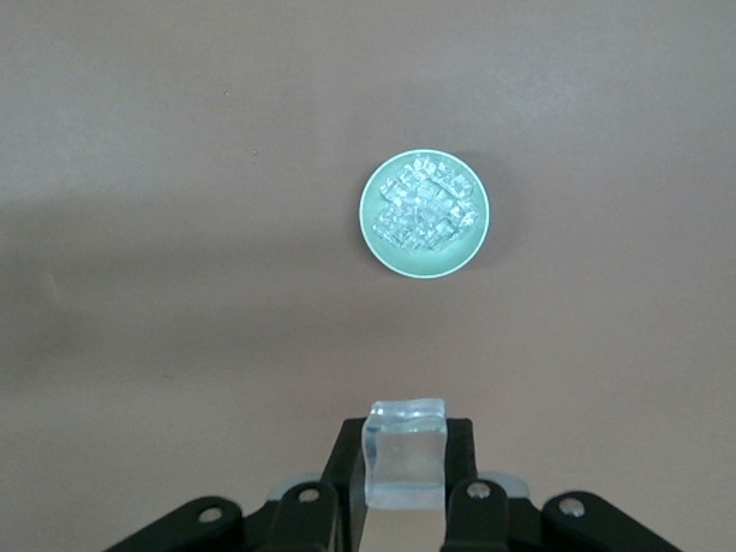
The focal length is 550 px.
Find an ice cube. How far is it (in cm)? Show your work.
Pixel: (406, 452)
Edges: (404, 401), (404, 508)
Size in the image = 508 - 401 = 107 px
True size ≈ 2.8 cm
Depth = focal length * true size / size in the image = 550 * 2.8 / 107 = 14.4 cm
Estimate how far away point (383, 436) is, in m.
0.145
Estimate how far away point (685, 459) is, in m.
0.674
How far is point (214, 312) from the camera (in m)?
0.643
